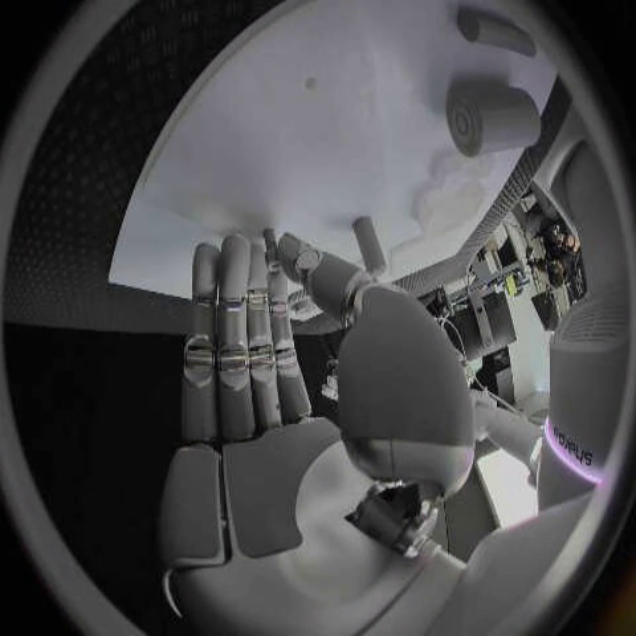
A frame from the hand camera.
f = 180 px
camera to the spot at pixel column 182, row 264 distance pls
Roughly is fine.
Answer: 0.13 m
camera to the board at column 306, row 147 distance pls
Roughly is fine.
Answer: 0.08 m
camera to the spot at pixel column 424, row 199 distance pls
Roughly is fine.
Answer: 0.13 m
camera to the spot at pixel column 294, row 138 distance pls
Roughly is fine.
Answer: 0.07 m
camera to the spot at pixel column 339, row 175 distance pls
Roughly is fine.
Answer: 0.10 m
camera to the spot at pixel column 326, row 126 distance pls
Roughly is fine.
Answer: 0.07 m
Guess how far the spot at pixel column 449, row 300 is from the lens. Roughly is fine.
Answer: 1.02 m
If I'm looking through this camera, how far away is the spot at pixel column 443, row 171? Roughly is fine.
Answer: 0.10 m
